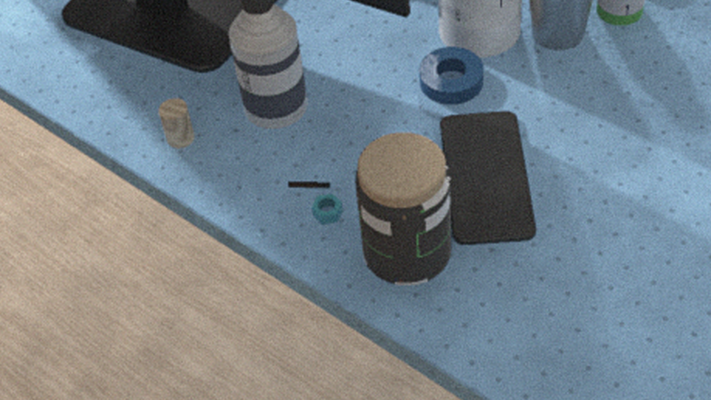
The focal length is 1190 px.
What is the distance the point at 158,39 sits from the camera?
1302 millimetres

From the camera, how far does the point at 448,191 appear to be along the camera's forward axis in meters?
1.018

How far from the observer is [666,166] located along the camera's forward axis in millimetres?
1150

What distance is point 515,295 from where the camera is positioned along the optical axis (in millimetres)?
1070

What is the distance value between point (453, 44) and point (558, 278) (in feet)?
1.017

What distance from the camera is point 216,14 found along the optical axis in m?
1.320

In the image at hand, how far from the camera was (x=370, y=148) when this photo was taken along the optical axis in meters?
1.021

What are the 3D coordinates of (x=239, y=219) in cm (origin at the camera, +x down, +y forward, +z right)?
(1.9, 114.6, -11.2)

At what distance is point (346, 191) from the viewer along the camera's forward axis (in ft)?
3.802

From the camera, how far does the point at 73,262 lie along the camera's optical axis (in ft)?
6.594

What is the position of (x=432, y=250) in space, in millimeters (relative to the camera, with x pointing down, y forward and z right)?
(44, 1048, 68)
